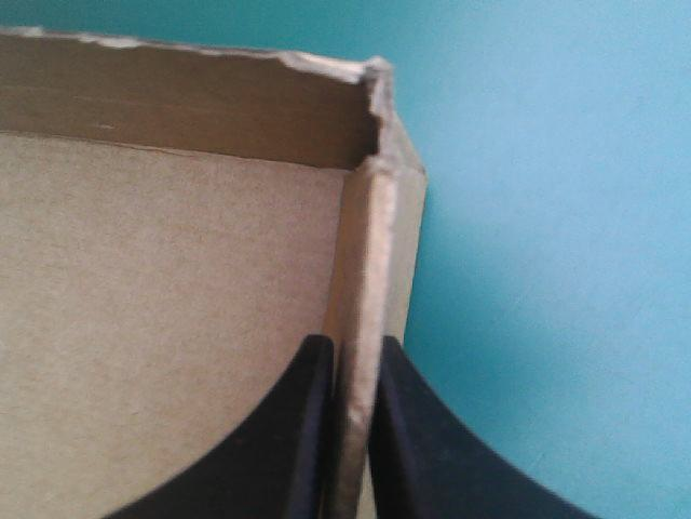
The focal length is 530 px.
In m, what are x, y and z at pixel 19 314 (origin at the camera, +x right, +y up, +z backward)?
(-0.133, -0.033, -0.221)

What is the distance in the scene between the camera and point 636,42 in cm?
18.5

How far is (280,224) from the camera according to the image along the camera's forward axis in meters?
0.199

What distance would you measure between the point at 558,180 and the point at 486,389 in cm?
7.6

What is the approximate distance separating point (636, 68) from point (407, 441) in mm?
164

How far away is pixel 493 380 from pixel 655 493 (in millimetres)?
60

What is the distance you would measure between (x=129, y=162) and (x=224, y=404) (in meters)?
0.101

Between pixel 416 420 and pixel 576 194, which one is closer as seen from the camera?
pixel 416 420

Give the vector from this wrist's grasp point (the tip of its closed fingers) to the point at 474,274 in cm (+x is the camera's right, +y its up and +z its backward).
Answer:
(4.5, 1.8, -6.6)

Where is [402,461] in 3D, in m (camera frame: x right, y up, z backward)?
(0.008, -0.031, -0.073)

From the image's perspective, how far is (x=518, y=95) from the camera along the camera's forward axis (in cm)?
19.1

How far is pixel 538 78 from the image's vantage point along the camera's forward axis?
190 millimetres

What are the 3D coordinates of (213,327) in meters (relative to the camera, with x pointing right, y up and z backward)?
(-0.050, -0.035, -0.204)

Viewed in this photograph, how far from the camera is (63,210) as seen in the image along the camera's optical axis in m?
0.219

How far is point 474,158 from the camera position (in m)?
0.192

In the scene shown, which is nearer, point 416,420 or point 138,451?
point 416,420

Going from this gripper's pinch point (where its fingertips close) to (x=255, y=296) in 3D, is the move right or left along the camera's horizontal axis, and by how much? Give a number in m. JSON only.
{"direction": "left", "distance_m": 0.035}

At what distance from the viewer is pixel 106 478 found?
0.212 m

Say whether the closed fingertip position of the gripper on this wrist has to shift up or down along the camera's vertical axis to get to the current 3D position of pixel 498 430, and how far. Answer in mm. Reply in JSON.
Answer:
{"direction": "down", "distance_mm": 35}

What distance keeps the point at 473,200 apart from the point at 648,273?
0.199 feet

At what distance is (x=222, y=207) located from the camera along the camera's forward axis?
0.204 metres

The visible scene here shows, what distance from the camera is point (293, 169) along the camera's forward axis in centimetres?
19.7

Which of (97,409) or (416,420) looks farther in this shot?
(97,409)

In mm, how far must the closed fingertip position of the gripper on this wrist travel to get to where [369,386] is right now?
27

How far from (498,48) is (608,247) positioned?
8.0cm
